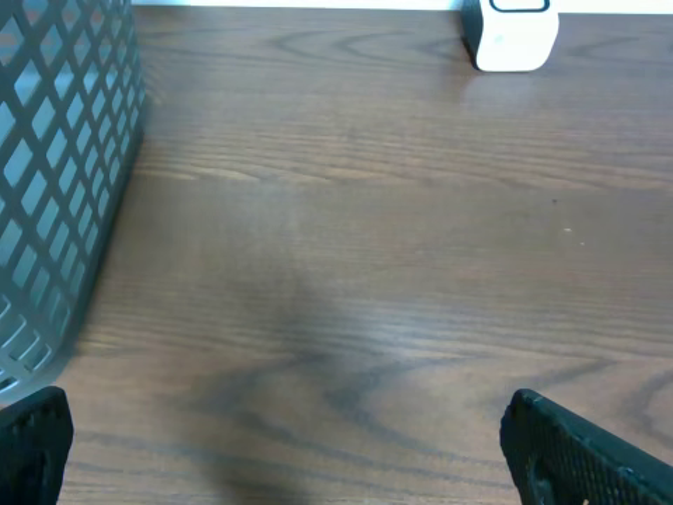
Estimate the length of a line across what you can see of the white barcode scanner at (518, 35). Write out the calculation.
Physical size: about 10.3 cm
Endpoints: (464, 35), (555, 35)
Apparent size = 555 - 464 = 91 px
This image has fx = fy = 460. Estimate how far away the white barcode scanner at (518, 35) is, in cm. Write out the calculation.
Depth = focal length * physical size / apparent size = 460 * 10.3 / 91 = 52.1 cm
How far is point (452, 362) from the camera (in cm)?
34.5
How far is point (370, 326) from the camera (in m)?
0.363
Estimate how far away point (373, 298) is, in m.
0.377
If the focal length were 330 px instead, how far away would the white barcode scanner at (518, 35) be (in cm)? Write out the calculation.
Depth = focal length * physical size / apparent size = 330 * 10.3 / 91 = 37.4 cm
